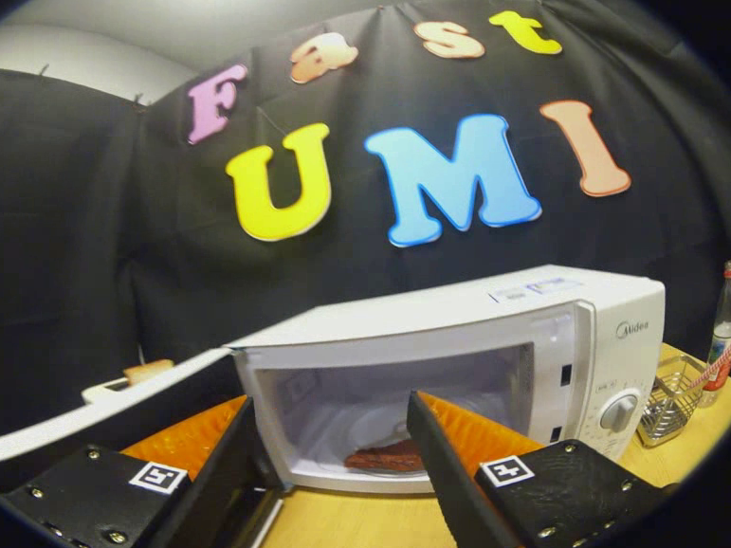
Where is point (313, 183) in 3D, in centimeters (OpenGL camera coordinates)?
(-11.8, 24.4, -69.3)

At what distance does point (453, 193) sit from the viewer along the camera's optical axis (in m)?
0.615

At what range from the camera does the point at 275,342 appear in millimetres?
263

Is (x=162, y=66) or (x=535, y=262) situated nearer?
(x=535, y=262)

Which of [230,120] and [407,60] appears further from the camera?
[230,120]

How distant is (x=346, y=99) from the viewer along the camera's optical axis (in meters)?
0.686

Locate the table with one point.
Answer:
(359, 532)

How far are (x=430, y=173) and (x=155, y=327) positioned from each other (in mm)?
899

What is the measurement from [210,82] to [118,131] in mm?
418

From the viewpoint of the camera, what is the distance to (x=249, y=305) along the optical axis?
71.9 cm

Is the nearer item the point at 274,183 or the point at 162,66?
the point at 274,183

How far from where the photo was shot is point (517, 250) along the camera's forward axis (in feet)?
1.903

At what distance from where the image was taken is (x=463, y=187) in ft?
2.000

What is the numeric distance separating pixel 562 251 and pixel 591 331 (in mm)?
477

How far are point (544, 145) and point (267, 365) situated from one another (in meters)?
0.725

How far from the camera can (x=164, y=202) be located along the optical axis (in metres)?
0.799

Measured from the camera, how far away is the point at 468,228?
607mm

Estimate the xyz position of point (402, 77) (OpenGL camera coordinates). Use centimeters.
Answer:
(11.3, 58.4, -65.1)
